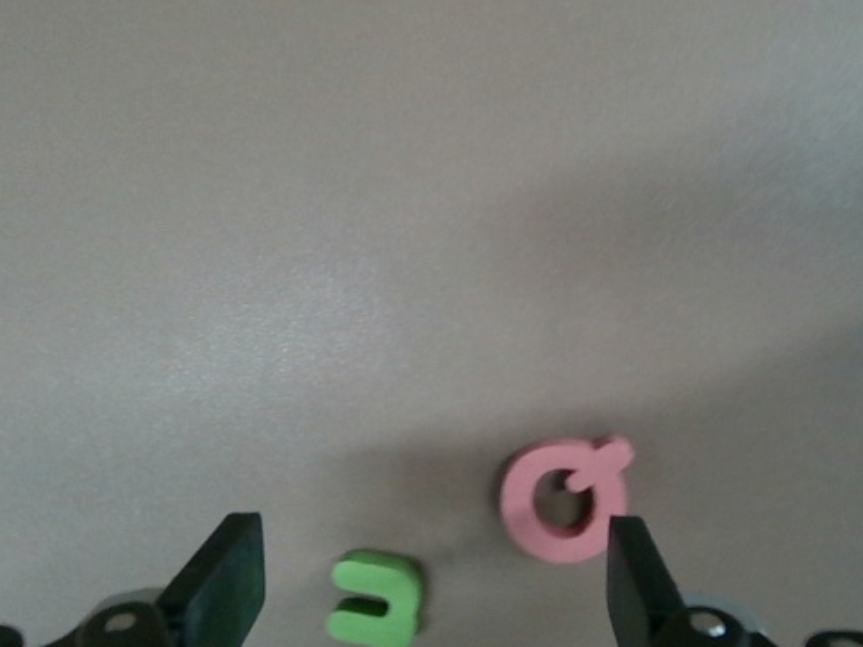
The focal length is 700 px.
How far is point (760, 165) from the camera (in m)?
0.184
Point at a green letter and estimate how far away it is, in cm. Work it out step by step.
Position in the image: (379, 601)
Endpoints: (368, 646), (384, 552)
Size in pixels = √((384 - 368)² + (646 - 552)²) = 95 px
Actual size ≈ 2.6 cm
Distance = focal length · actual size / size in pixels = 700 · 2.6 / 95 = 19.2 cm
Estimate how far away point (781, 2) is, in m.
0.182
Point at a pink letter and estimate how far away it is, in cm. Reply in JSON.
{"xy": [563, 499], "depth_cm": 19.1}
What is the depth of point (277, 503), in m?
0.199
